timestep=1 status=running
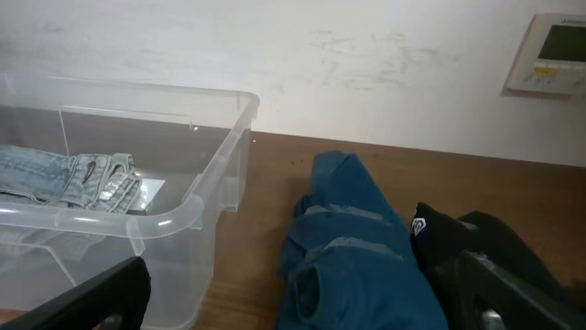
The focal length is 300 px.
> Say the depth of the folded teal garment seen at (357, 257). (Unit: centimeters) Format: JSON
{"value_cm": 23.2}
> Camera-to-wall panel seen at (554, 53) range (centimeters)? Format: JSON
{"value_cm": 50.1}
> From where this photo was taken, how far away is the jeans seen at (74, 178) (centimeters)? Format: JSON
{"value_cm": 34.0}
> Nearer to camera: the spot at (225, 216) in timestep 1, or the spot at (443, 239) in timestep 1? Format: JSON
{"value": "spot at (443, 239) in timestep 1"}
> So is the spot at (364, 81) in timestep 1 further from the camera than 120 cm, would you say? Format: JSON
{"value": false}
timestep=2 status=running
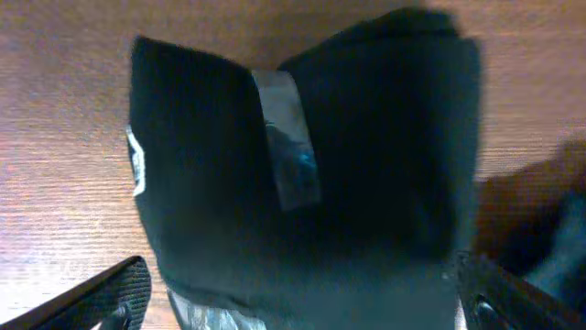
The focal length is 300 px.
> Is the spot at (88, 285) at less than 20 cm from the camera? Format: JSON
{"value": true}
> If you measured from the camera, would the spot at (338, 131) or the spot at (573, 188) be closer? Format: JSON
{"value": "spot at (338, 131)"}
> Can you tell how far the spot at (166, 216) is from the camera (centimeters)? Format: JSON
{"value_cm": 9.0}
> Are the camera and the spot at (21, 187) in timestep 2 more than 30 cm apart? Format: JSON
{"value": false}
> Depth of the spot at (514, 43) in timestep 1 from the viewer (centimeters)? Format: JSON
{"value_cm": 51.0}
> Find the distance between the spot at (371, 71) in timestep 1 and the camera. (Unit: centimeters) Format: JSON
{"value_cm": 56.0}
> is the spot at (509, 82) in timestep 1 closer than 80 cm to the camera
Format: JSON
{"value": true}
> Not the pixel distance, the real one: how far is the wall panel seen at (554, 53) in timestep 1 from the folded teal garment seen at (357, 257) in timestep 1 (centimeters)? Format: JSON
{"value_cm": 54.6}
